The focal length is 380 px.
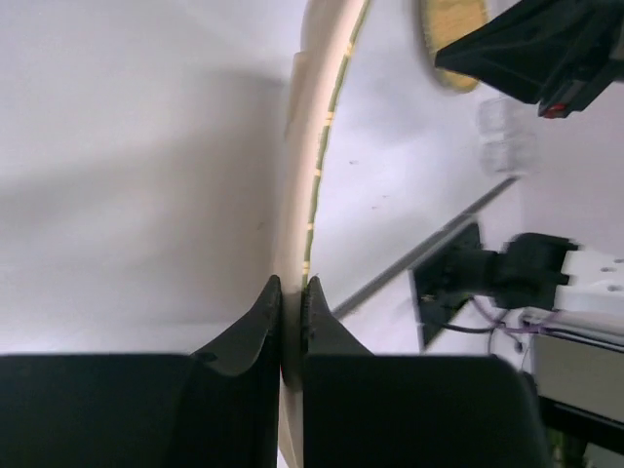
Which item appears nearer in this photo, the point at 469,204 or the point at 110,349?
the point at 110,349

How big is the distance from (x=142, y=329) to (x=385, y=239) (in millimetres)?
281

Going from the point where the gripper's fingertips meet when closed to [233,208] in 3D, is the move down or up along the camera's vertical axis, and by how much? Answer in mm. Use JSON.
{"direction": "up", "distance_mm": 40}

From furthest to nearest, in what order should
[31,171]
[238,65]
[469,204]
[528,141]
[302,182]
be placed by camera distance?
[528,141] → [469,204] → [238,65] → [31,171] → [302,182]

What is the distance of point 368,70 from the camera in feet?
1.329

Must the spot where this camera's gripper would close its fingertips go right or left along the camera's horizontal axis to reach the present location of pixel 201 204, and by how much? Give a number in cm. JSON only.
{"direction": "left", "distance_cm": 7.6}

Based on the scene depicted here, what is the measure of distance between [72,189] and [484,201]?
58.5 centimetres

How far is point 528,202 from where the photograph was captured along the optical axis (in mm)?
716

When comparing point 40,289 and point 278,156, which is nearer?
point 40,289

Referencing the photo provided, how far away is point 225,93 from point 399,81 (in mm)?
238

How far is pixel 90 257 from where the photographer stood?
233 mm

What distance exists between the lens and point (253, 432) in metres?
0.061

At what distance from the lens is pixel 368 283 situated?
0.428 m

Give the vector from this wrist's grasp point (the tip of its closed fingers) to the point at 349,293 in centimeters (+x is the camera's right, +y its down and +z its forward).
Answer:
(4.6, 4.3, 25.8)

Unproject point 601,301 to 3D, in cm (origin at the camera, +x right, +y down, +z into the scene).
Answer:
(30.2, 6.7, 39.6)

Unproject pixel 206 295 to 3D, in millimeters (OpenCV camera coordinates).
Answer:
(-80, 44, 289)

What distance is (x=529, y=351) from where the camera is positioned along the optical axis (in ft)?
2.676

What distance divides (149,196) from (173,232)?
0.097ft

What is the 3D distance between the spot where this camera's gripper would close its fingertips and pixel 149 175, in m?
0.158

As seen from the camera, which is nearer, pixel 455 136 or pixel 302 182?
pixel 302 182

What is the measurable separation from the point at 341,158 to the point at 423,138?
16.1 centimetres

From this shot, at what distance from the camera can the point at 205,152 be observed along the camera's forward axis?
0.282 metres

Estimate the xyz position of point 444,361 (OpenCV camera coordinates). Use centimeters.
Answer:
(1.2, 1.1, 3.4)

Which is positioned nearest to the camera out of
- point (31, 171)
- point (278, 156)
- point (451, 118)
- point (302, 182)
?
point (302, 182)

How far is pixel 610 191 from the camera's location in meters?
0.620

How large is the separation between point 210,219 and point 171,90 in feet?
0.308

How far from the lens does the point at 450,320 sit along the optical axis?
0.558 m
